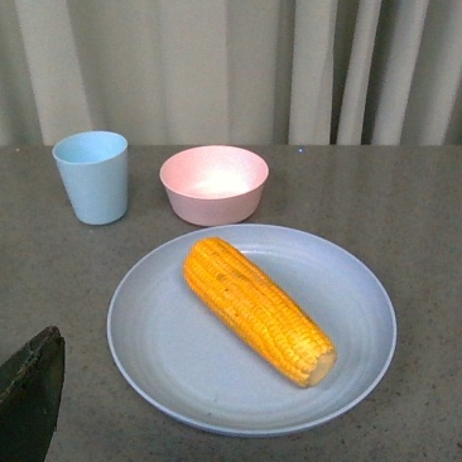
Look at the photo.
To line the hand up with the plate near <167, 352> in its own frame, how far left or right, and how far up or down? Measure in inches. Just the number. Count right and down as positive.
-2.2, 8.3
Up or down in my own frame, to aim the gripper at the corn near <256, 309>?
down
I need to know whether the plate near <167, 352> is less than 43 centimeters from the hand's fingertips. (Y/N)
Y
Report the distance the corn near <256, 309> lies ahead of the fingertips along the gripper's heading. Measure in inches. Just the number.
8.4
